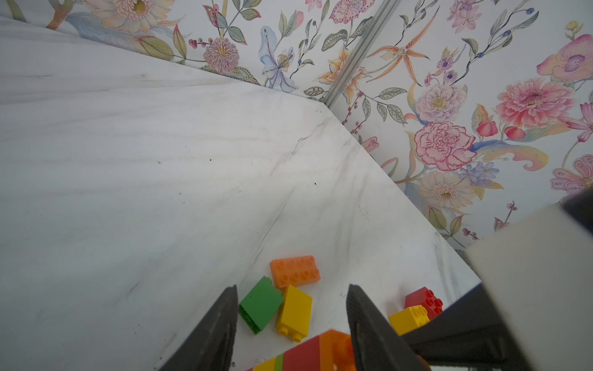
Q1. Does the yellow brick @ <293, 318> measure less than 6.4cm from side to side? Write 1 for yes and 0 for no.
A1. 1

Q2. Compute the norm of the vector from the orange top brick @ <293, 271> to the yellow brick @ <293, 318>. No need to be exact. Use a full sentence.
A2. As the crow flies, the orange top brick @ <293, 271> to the yellow brick @ <293, 318> is 5cm.

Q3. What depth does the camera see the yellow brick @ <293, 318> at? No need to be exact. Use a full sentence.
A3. The distance from the camera to the yellow brick @ <293, 318> comes out to 21cm.

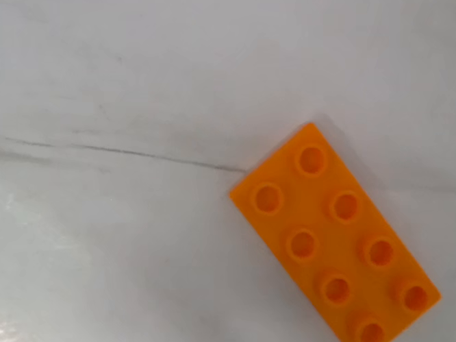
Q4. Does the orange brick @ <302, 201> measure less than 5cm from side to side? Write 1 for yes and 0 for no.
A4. 1

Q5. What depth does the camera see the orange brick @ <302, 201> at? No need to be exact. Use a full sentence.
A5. The distance from the camera to the orange brick @ <302, 201> comes out to 14cm.

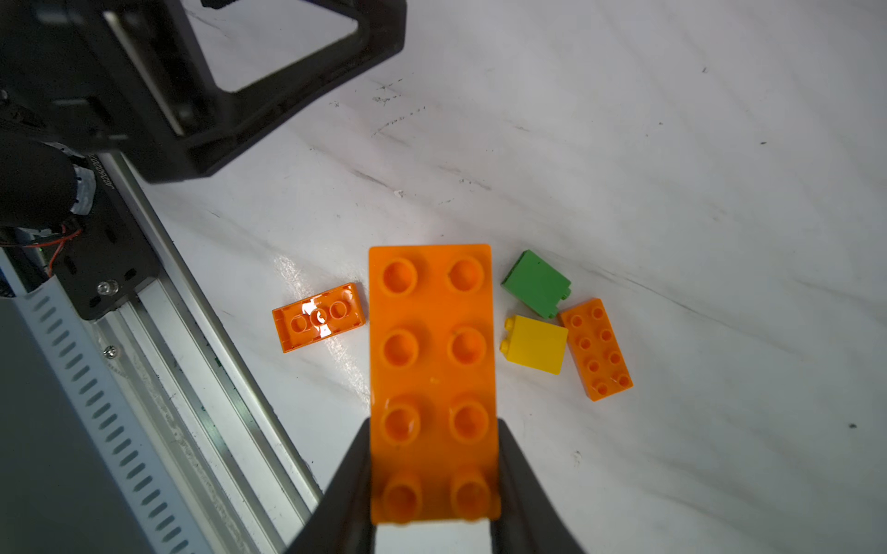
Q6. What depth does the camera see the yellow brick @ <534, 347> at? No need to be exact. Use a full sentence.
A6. The distance from the camera to the yellow brick @ <534, 347> comes out to 22cm.

